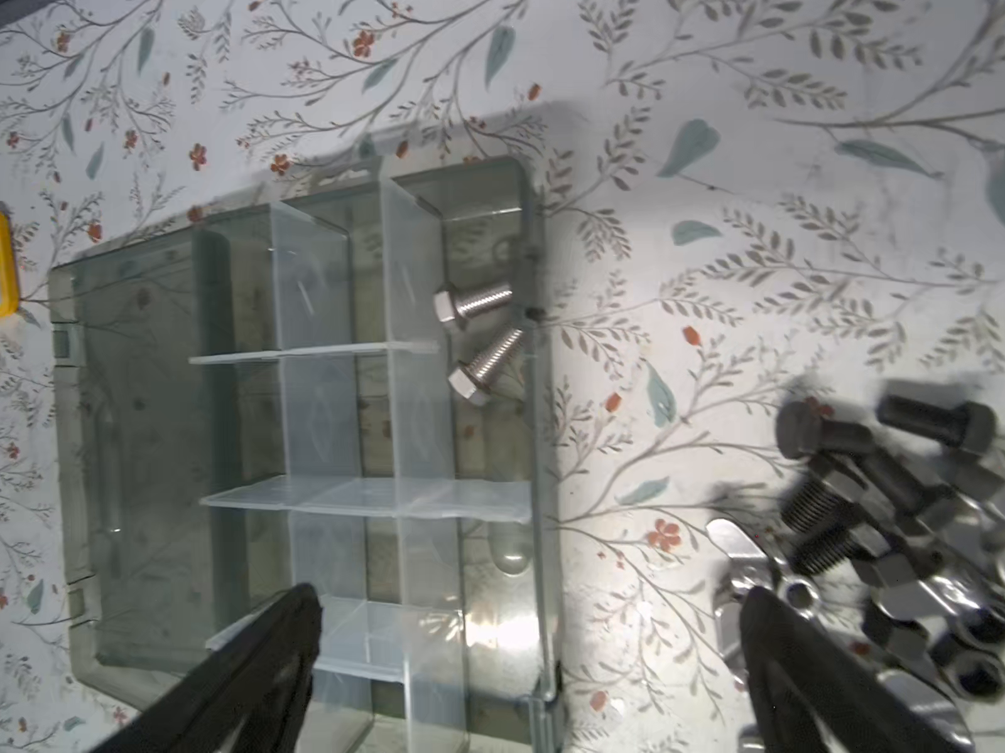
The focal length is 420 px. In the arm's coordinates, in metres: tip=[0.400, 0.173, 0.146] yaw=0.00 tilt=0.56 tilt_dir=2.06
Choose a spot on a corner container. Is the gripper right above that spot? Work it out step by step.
Corner container: pixel (466, 437)
Spot straight below the gripper: (599, 473)
Error right in the image ≈ -0.077 m
Error up in the image ≈ 0.016 m
Image right, in the arm's axes = (cos(yaw), sin(yaw)) = (cos(0.00), sin(0.00)) = (1.000, 0.000)
Image up, in the arm's axes = (-sin(yaw), cos(yaw)) = (0.000, 1.000)
Move = error right * image right + error up * image up = -0.077 * (1.000, 0.000) + 0.016 * (0.000, 1.000) = (-0.077, 0.016) m
Target = tip + move = (0.400, 0.173) + (-0.077, 0.016) = (0.323, 0.189) m
Length of the move = sqrt((-0.077)^2 + 0.016^2) = 0.079 m
Lined up (within 0.02 m)? 0.079 >= 0.02, so no
